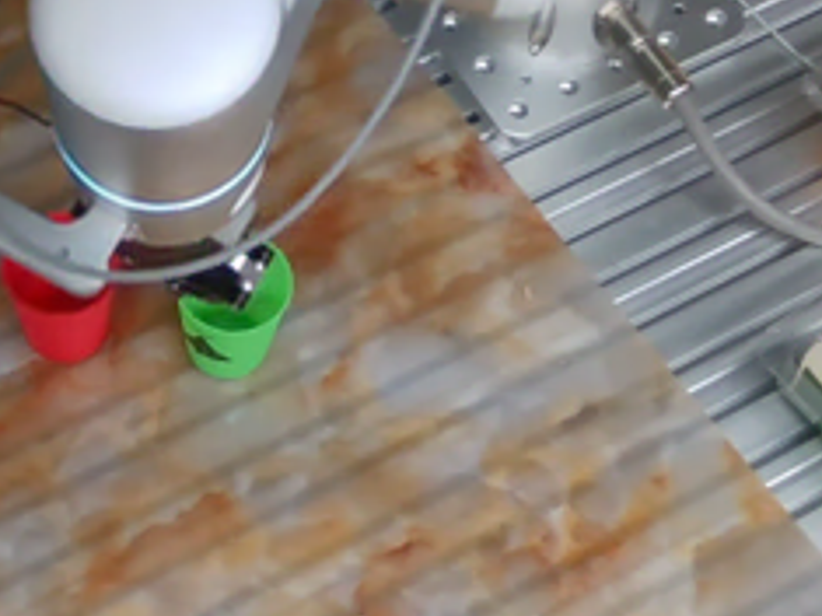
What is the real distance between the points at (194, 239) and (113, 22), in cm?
21.9
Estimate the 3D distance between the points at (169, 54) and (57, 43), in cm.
4.1
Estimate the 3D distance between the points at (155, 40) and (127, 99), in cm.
2.3
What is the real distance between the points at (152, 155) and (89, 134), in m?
0.03
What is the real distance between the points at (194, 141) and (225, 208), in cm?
12.7
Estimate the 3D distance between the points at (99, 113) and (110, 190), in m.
0.11
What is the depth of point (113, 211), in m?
0.73
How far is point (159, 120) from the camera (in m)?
0.58
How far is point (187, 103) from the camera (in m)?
0.57
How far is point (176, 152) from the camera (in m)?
0.62
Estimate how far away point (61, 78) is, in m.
0.58
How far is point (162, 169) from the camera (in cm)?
64.4
